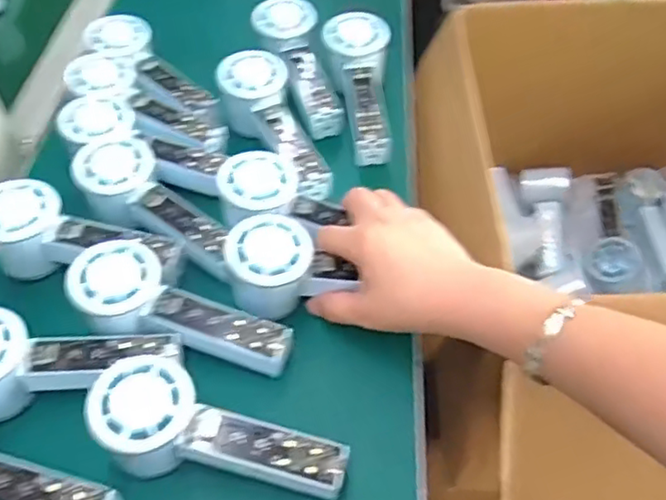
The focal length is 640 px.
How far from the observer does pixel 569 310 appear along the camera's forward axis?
1.226 feet

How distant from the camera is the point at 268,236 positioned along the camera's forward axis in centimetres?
43.9

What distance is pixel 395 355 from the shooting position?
0.451m

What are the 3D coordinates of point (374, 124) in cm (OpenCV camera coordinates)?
(3.6, -11.0, 55.5)

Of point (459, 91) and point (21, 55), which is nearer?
point (459, 91)

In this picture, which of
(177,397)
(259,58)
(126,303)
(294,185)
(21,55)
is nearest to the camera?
(177,397)

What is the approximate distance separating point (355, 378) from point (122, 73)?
345 mm

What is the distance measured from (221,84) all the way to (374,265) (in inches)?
9.16

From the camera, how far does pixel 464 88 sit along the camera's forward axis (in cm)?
57.6

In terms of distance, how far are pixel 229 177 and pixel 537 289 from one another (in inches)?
9.15

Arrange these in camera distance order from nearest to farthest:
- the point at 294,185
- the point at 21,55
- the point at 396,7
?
the point at 294,185 → the point at 396,7 → the point at 21,55

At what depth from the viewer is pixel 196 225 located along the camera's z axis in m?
0.485

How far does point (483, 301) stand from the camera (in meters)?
0.403

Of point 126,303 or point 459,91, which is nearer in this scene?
point 126,303

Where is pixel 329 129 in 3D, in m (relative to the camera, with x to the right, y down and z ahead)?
(-0.003, -0.108, 0.567)

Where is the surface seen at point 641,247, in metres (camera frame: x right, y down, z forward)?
(0.373, -0.004, 0.778)

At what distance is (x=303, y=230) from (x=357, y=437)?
0.470 ft

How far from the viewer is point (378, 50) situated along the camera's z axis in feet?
1.911

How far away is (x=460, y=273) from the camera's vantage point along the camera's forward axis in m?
0.411

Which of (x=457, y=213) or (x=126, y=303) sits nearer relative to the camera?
(x=126, y=303)

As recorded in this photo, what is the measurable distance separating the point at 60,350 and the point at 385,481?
0.225 metres

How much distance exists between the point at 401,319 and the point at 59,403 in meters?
0.252

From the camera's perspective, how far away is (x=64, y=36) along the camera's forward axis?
2.264 feet
